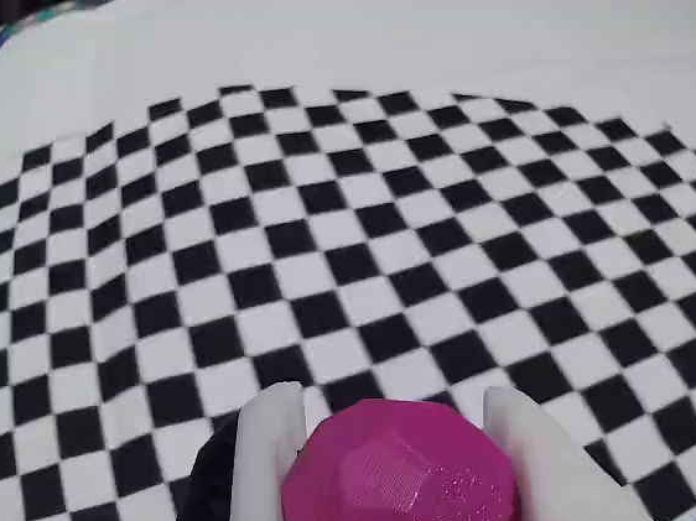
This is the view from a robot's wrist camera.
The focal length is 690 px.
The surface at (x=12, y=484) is 0 cm above the table.
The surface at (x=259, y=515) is 12 cm above the table.
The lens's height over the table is 20 cm.
